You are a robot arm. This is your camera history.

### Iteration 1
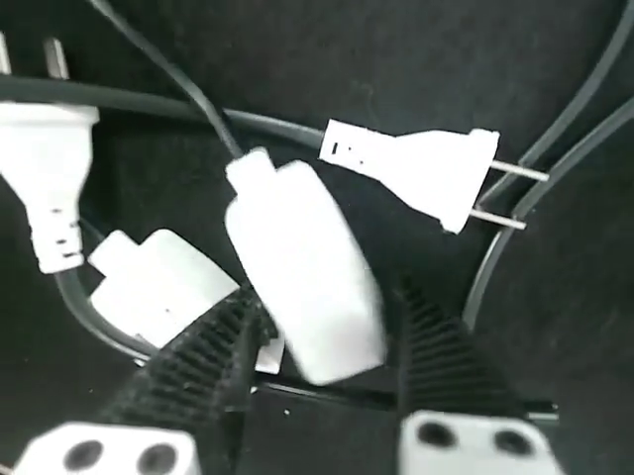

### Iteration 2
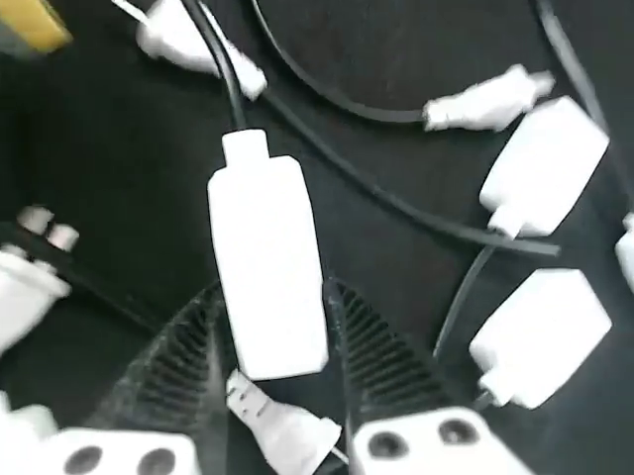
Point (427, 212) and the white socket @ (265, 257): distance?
3.6 inches
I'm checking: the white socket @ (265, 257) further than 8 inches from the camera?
Nope
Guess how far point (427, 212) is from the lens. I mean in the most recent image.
7.0 inches
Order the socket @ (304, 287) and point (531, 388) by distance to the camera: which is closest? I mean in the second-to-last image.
The socket @ (304, 287)
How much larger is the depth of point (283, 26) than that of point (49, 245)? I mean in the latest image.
1.4 inches
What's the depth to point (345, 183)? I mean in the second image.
6.6 inches
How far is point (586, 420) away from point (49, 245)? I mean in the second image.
8.6 inches
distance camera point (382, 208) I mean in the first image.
4.9 inches
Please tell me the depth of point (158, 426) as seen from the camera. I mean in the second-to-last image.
3.2 inches
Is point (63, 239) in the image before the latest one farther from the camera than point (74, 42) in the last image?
Nope
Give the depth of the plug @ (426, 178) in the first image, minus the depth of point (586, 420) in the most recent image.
-3.4 inches
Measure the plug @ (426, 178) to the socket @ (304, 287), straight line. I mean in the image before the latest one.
1.6 inches
